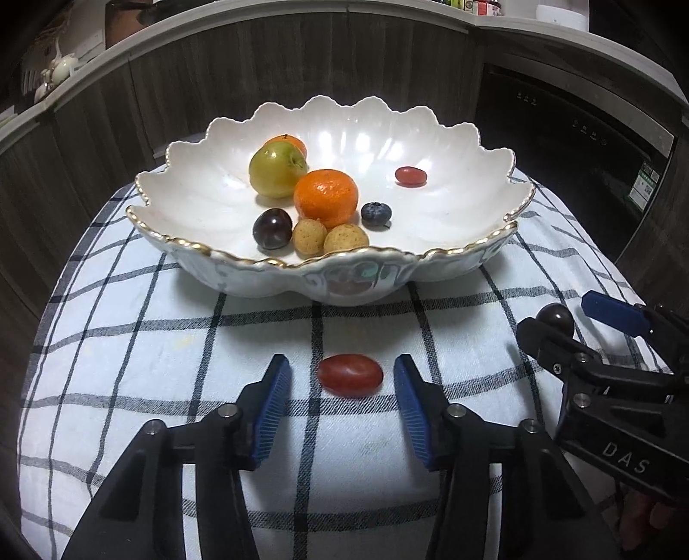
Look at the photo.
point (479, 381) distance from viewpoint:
4.7 inches
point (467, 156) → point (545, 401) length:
7.9 inches
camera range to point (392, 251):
3.0 inches
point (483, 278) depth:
6.4 inches
